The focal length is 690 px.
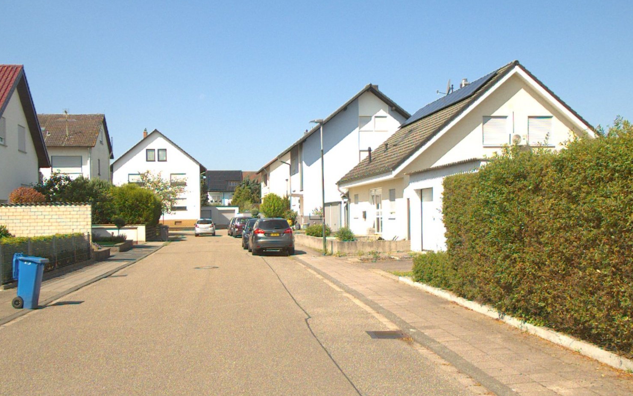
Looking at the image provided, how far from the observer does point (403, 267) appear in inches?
763

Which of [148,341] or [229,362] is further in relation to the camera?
[148,341]

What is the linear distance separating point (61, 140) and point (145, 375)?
54139mm

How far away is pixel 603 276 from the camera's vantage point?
22.7 ft

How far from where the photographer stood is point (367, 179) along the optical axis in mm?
34040

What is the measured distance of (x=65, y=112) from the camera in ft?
188

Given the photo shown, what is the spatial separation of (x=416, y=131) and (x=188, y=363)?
93.0ft

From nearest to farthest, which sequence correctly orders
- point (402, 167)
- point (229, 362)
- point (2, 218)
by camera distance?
point (229, 362), point (2, 218), point (402, 167)

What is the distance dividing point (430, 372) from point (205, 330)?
3604mm

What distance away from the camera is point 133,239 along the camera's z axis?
123 ft

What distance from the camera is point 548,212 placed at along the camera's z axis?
787cm

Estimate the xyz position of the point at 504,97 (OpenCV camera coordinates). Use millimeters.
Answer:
(8139, -4146, 30391)

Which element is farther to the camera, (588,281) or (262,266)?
(262,266)

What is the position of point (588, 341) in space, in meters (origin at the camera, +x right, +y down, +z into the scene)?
(2.94, 1.49, 7.54)

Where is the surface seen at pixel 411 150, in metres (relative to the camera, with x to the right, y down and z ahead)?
(4.03, -1.89, 29.32)

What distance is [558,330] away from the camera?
8256 millimetres

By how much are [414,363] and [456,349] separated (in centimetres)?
76

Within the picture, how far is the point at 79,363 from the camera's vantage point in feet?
24.0

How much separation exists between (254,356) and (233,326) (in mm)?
2208

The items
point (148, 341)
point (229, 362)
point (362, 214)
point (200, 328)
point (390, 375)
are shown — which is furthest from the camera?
point (362, 214)

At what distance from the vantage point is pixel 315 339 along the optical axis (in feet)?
28.9

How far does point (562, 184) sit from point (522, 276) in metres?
1.75

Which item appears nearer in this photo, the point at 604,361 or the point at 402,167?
the point at 604,361
